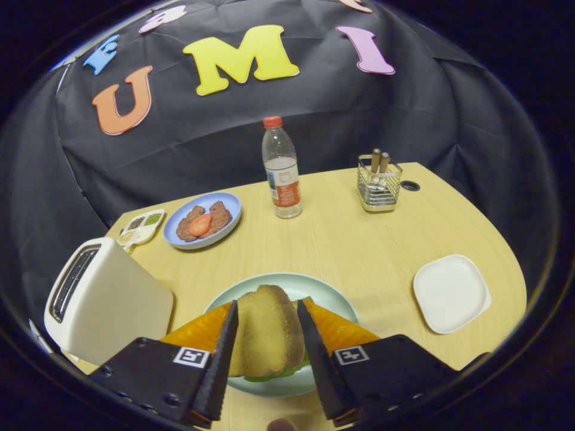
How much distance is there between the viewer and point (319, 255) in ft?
1.058

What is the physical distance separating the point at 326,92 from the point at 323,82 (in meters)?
0.048

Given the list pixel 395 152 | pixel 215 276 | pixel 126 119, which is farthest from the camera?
pixel 395 152

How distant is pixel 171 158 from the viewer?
1.979ft

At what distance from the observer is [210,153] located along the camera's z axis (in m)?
0.627

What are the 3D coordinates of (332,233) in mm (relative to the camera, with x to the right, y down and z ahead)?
(87, 40, 366)

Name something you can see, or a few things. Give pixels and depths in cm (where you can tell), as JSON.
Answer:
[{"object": "bread slice", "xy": [268, 332]}, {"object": "pale green plate", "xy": [326, 293], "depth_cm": 23.7}, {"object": "small seasoning dish", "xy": [142, 227], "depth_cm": 45.2}, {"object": "toaster", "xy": [104, 296]}, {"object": "white square tray", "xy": [451, 292]}, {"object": "blue plate", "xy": [203, 219], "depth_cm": 42.6}]

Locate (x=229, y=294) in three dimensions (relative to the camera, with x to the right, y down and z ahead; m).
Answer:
(-0.083, 0.133, 0.252)

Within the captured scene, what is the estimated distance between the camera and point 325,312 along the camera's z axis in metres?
0.119

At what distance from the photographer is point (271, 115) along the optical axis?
1.888ft

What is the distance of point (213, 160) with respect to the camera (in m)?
0.643

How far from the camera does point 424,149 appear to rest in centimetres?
67.3

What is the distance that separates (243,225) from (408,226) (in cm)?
36.5

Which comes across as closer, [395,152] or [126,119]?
[126,119]

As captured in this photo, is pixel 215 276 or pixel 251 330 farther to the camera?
pixel 215 276

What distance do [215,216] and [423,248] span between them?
1.512ft

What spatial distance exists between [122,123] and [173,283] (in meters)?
0.738

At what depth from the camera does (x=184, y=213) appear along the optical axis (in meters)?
0.482
